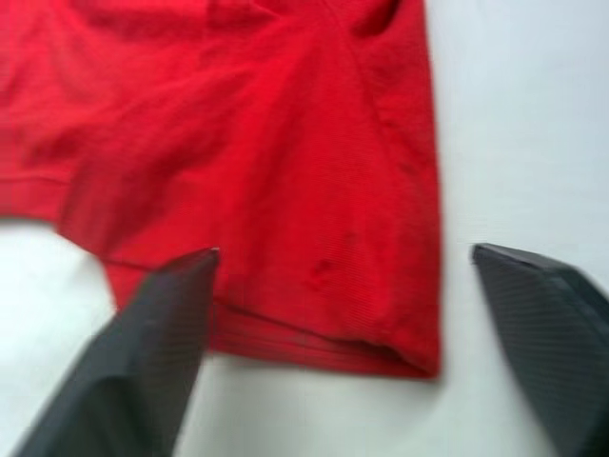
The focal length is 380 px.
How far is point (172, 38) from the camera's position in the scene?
0.565 feet

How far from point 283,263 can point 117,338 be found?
51 mm

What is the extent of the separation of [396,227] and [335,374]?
0.040m

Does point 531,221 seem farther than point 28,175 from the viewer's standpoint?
No

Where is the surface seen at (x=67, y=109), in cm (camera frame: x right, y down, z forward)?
(-10.4, -5.3, 16.4)

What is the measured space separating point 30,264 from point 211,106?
9.1 cm

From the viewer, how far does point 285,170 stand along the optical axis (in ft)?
0.395

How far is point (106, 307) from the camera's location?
0.389 ft

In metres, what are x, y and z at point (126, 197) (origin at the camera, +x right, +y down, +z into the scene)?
(-0.058, -0.010, 0.124)

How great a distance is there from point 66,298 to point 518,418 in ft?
0.455

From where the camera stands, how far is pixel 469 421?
8.2 cm

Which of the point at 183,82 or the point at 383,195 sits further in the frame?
the point at 183,82

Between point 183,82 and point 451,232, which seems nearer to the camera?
point 451,232

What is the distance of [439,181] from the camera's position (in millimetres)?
110

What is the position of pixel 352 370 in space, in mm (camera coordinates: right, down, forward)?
(12, 35, 91)

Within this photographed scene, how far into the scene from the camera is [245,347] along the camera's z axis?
0.317 feet

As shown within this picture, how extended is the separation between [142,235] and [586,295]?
0.384ft

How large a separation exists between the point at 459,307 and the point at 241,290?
57 millimetres

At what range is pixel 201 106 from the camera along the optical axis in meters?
0.138

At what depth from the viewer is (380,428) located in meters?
0.086

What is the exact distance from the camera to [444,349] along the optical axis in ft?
0.294
